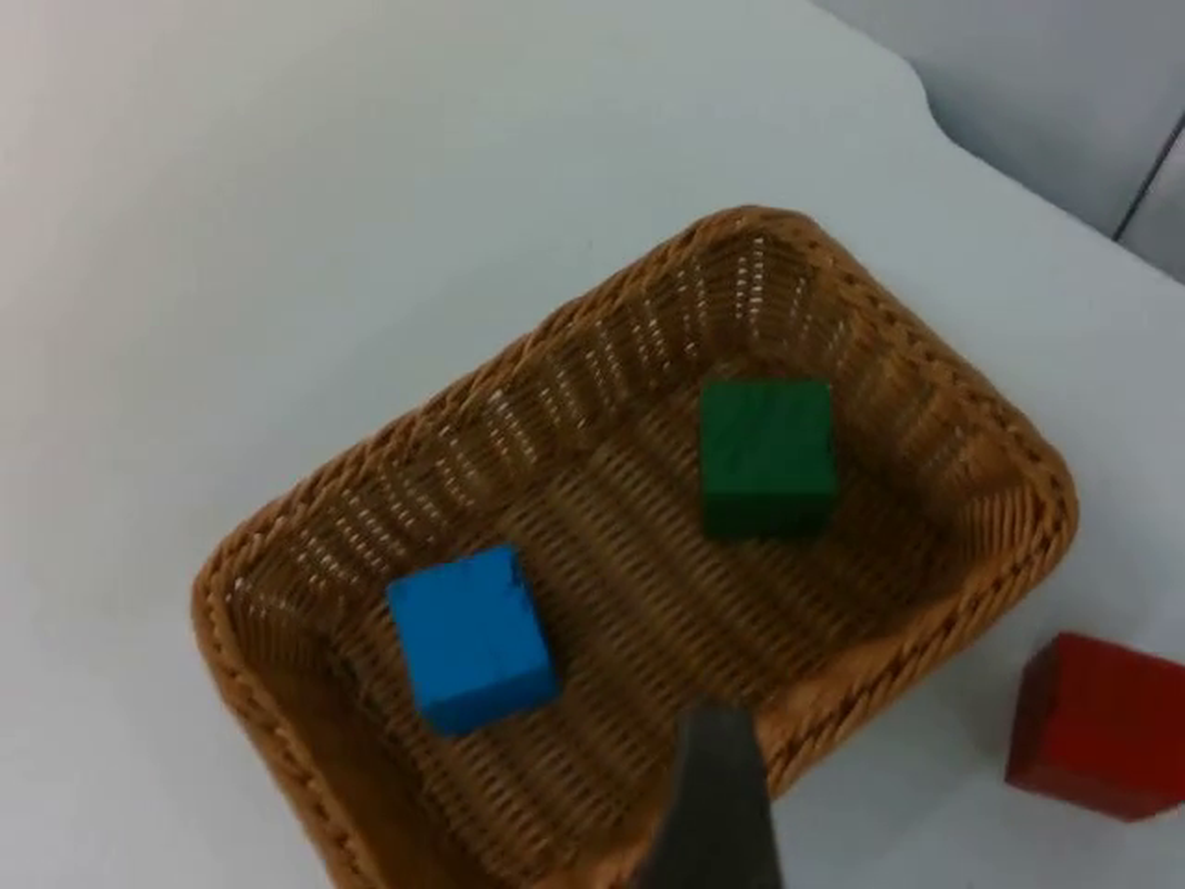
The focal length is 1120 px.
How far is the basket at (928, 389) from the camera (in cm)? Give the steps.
Actual size ~ 29.1 cm
Edge pixels: (292, 802), (957, 358)
Size in the image = sqrt((957 - 292)**2 + (802 - 358)**2) = 800 px
Distance from the camera = focal length * actual size / size in the image = 1120 * 29.1 / 800 = 40.7 cm
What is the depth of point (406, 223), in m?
0.56
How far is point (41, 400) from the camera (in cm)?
53.3
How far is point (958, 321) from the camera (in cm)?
51.9
